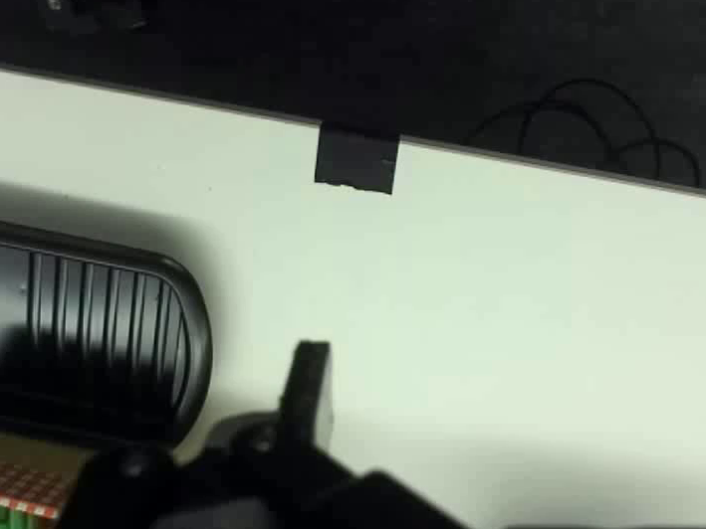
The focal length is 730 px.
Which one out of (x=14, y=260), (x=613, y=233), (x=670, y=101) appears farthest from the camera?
(x=670, y=101)

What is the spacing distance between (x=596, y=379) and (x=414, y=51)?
0.814 metres

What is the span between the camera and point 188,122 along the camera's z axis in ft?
1.510

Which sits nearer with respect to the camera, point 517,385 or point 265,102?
point 517,385

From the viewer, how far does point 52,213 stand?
1.604 ft

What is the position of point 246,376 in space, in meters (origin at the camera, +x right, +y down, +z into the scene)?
(-0.074, 0.079, 0.516)

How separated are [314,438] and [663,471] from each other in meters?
0.464

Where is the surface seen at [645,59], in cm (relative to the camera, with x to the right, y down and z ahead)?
(46.6, -32.7, 114.9)

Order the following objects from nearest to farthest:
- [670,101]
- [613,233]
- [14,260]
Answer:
[613,233]
[14,260]
[670,101]

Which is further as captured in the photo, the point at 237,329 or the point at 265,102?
the point at 265,102

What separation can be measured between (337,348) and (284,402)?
373mm

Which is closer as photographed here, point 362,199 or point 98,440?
point 362,199

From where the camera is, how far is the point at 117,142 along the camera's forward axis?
46.9 cm

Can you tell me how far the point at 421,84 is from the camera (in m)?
1.198

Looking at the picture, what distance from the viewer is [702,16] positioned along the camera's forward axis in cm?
112.1

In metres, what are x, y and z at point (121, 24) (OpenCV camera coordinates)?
(-0.146, -0.153, 0.474)

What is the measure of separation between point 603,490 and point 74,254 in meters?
0.398

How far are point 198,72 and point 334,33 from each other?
23.5 cm

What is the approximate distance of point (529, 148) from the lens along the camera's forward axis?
1.212m

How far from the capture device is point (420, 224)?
1.535ft

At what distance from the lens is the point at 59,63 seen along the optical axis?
1237mm

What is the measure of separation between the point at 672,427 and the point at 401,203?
0.811ft

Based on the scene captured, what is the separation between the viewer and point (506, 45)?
45.89 inches
